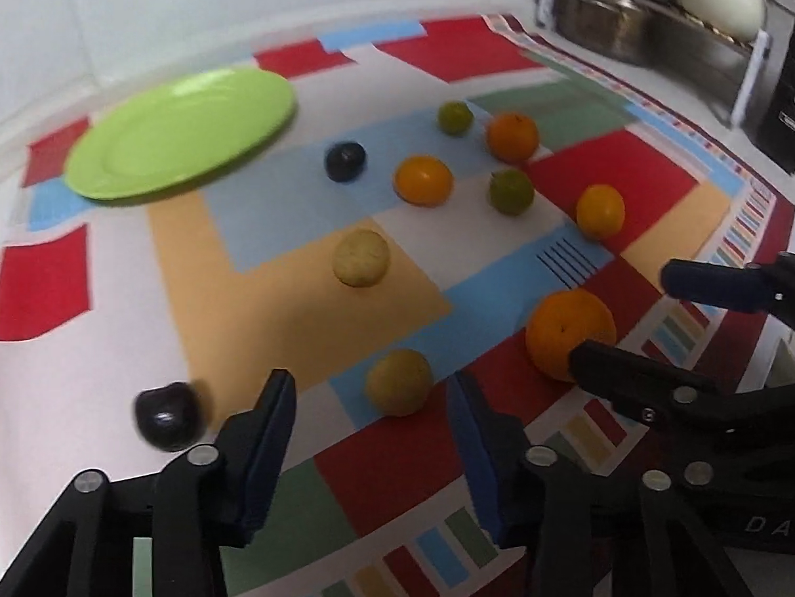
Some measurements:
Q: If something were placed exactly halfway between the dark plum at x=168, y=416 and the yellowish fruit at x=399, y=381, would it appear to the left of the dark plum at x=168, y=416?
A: No.
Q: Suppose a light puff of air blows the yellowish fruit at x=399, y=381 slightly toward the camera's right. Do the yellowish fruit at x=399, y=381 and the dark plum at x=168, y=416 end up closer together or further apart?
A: Further apart.
